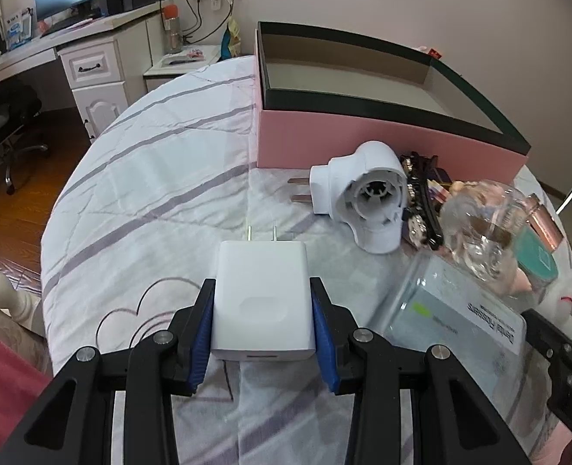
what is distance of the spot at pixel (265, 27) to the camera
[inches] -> I'd say 10.7 inches.
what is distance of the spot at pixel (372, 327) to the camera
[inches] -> I'd say 4.8 inches.
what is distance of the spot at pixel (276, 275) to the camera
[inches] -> I'd say 4.2 inches.
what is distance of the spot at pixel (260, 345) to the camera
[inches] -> I'd say 3.6 inches.
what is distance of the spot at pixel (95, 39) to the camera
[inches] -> I'd say 22.6 inches.
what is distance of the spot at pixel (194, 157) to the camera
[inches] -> I'd say 7.0 inches.
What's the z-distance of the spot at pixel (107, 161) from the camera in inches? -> I'd estimate 6.4 inches.
